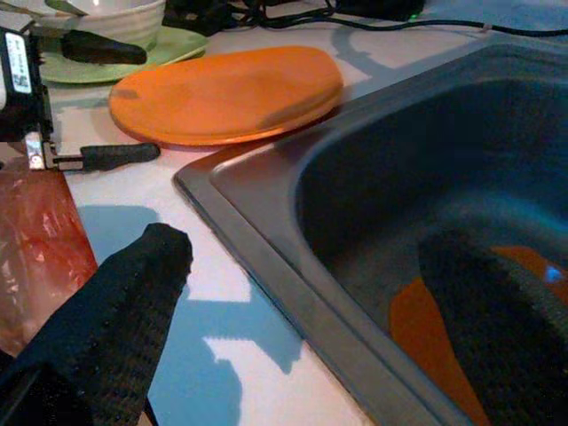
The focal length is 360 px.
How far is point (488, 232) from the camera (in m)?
0.42
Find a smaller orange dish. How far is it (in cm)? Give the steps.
Location: (241, 97)
Endpoints: (113, 115), (342, 82)
Apparent size = √((342 - 113)² + (115 - 82)²) = 231 px
Physical size ≈ 22.2 cm
Distance from the camera = focal length × physical size / apparent size = 360 × 22.2 / 231 = 34.6 cm
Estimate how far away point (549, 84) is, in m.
0.35
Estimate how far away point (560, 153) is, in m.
0.37
